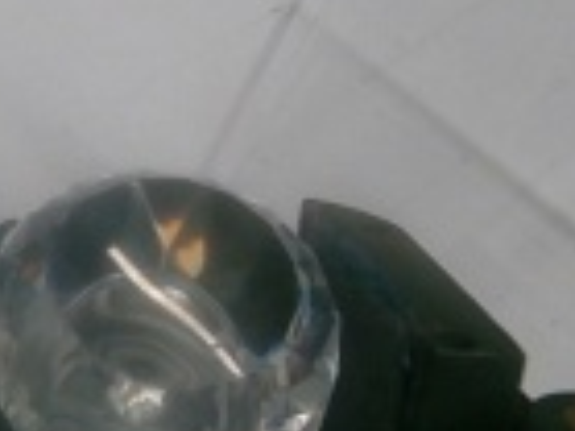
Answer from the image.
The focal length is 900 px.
Query: what is distance of the spot at <436, 254> to the camera
Answer in cm. Answer in a sentence.
Result: The range from the camera to the spot at <436, 254> is 19.7 centimeters.
Query: Could you estimate how far the spot at <419, 64> is from the camera? Answer in cm. Answer in a sentence.
Result: The camera is separated from the spot at <419, 64> by 23.1 centimeters.
Query: distance camera the spot at <386, 43>
Answer in cm. Answer in a sentence.
Result: Along the camera's viewing axis, the spot at <386, 43> is 23.4 centimeters out.
Query: Find the real distance, not the image one, between the spot at <481, 267> and the spot at <502, 300>. Answer in cm. Answer in a sentence.
Result: The real-world distance between the spot at <481, 267> and the spot at <502, 300> is approximately 0.8 centimeters.
